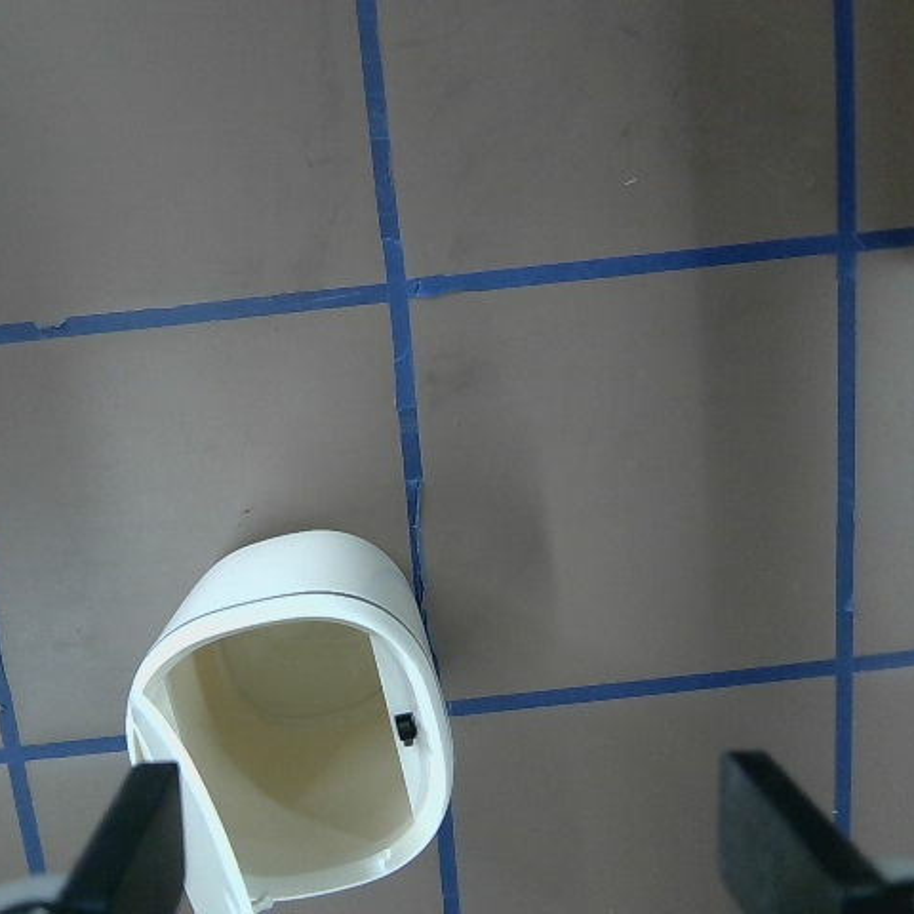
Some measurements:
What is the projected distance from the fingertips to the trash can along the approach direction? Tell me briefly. The gripper's remaining advance to be level with the trash can is 32.2 centimetres.
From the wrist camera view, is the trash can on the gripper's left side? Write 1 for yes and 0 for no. 1
